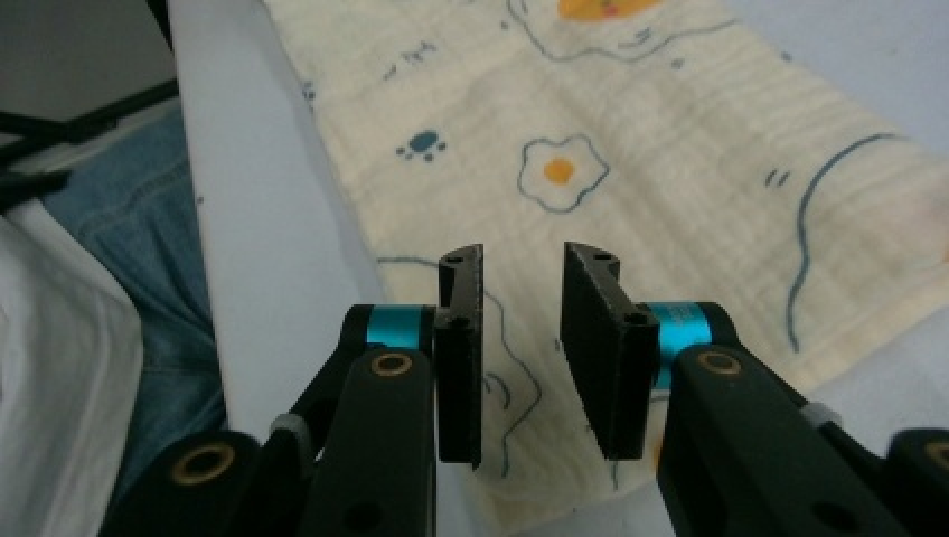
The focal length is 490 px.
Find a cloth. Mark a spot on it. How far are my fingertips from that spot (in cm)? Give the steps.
Where the fingertips would meet: at (512, 296), depth ~ 11.2 cm
Cloth: at (536, 124), depth ~ 16.6 cm
Ahead = object depth - fingertip depth = 16.6 - 11.2 = 5.4 cm
Right of the fingertips ~ 1.2 cm
Down from the fingertips ~ -5.6 cm
Distance = sqrt(ahead**2 + right**2 + down**2) = sqrt(5.4**2 + 1.2**2 + (-5.6)**2) = 7.9 cm
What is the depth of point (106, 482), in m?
0.219
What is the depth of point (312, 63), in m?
0.209
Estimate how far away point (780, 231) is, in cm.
13.0
